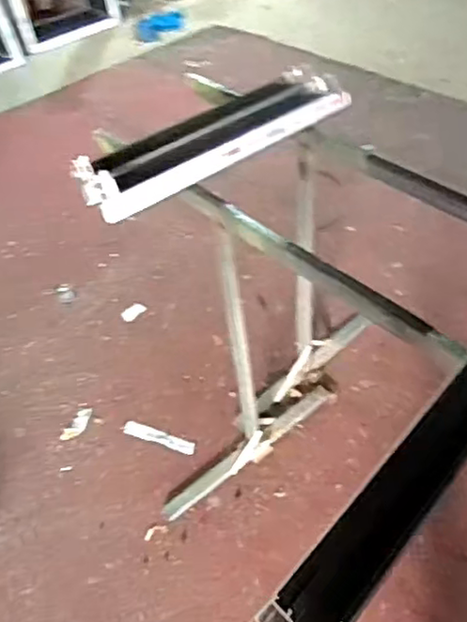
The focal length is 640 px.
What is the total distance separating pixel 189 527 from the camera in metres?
1.787

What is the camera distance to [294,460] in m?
1.888

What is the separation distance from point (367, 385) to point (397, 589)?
27.70 inches

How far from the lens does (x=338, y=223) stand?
274.9 cm

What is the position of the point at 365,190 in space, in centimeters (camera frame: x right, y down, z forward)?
(56.7, -51.6, 268.4)

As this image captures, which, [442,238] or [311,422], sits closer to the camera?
[311,422]

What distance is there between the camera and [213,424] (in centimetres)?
203.6

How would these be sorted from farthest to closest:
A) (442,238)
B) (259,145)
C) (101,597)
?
(442,238), (101,597), (259,145)

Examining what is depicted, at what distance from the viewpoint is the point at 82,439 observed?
6.641 ft

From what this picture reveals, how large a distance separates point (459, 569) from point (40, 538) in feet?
3.688

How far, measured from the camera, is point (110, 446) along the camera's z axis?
199.8 centimetres

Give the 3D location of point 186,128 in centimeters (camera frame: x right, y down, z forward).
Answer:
(-10.8, -42.3, 147.2)

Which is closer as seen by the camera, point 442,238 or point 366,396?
point 366,396

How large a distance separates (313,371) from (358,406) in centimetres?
18.9

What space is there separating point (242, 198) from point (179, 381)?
1075mm

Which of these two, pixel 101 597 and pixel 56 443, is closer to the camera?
pixel 101 597

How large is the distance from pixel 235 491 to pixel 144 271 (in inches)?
44.64

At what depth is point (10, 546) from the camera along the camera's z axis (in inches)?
71.41

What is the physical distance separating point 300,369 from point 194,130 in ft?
3.028

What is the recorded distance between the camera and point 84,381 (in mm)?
2196

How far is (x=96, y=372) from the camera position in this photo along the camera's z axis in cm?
223.6

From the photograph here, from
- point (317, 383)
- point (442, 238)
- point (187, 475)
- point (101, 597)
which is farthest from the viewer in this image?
point (442, 238)

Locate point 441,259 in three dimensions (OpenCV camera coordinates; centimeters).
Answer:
(86.0, -21.5, 258.9)
